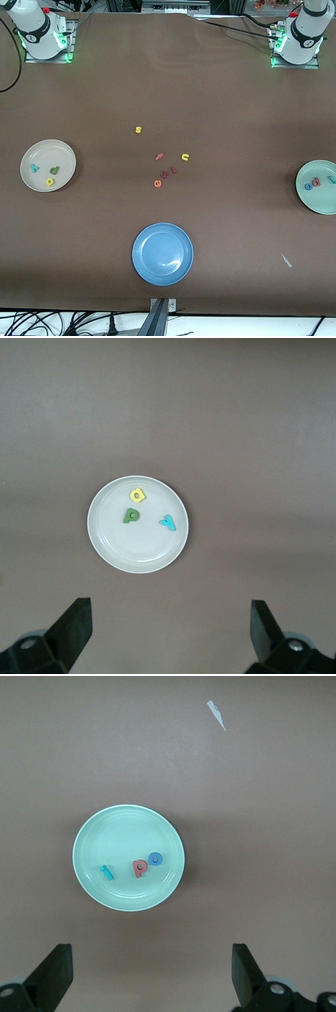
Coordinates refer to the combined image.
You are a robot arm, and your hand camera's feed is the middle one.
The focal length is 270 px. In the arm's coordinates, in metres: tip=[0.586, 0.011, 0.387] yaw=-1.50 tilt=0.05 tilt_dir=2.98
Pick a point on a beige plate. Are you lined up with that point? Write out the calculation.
Beige plate: at (133, 548)
Spot straight below the gripper: (185, 504)
Gap right in the image ≈ -0.110 m
Gap up in the image ≈ -0.088 m
Image right, in the arm's axes = (cos(yaw), sin(yaw)) = (cos(-1.50), sin(-1.50)) = (0.071, -0.997)
Image up, in the arm's axes = (-sin(yaw), cos(yaw)) = (0.997, 0.071)
Move = gap right × image right + gap up × image up = -0.110 × (0.071, -0.997) + (-0.088) × (0.997, 0.071) = (-0.096, 0.103) m
Target = tip + move = (0.586, 0.011) + (-0.096, 0.103) = (0.490, 0.114) m
Length of the move = √((-0.096)² + 0.103²) = 0.141 m
Lined up (within 0.02 m)? 0.141 ≥ 0.02, so no
